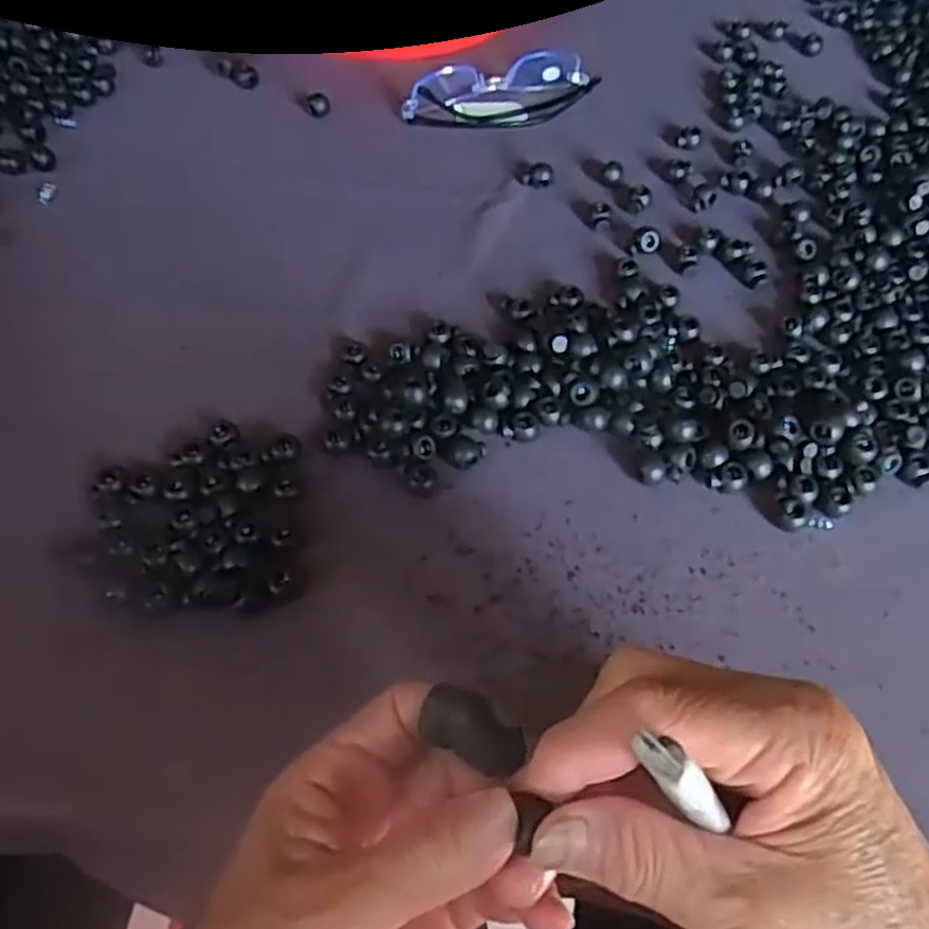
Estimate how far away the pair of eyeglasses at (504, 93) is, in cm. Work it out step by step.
Endpoints: (400, 110), (600, 78)
Actual size ≈ 13.5 cm
Apparent size = √((600 − 400)² + (110 − 78)²) = 203 px
Focal length ≈ 810 px
Distance = focal length × actual size ÷ apparent size = 810 × 13.5 ÷ 203 = 53.9 cm
